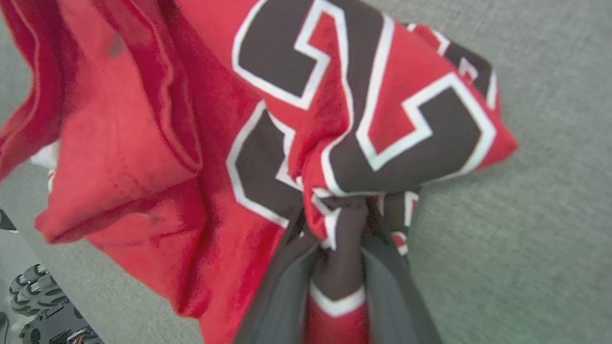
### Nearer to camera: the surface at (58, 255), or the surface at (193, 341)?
surface at (193, 341)

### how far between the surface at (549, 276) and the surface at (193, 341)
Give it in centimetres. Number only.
14.9

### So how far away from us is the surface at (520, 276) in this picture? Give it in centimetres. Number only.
9.5

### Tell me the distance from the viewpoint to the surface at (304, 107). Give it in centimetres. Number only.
9.1

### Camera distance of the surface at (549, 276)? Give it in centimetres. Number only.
9.1

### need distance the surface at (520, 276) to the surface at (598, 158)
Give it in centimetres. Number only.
4.5

